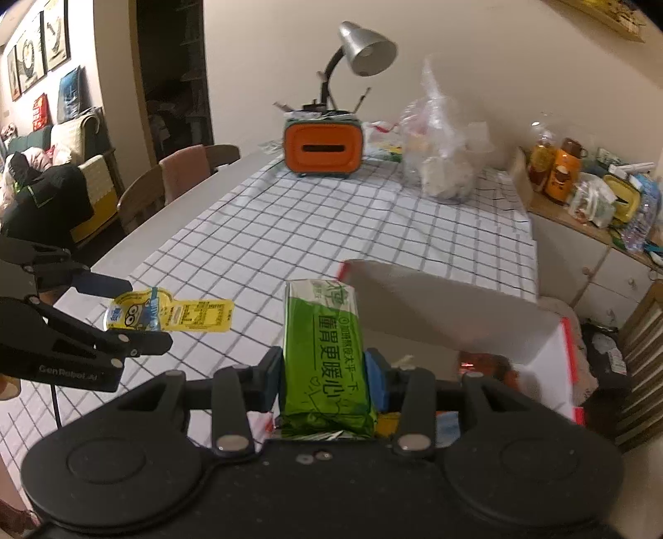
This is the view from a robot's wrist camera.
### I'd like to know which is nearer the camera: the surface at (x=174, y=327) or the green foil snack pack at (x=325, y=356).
the green foil snack pack at (x=325, y=356)

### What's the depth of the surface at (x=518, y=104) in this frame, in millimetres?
723 millimetres

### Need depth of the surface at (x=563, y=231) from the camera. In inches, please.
24.5 inches

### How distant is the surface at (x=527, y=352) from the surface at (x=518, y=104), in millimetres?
843 millimetres

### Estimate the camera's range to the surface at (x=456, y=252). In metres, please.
0.533 metres

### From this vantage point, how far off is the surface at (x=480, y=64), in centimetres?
69.8 centimetres

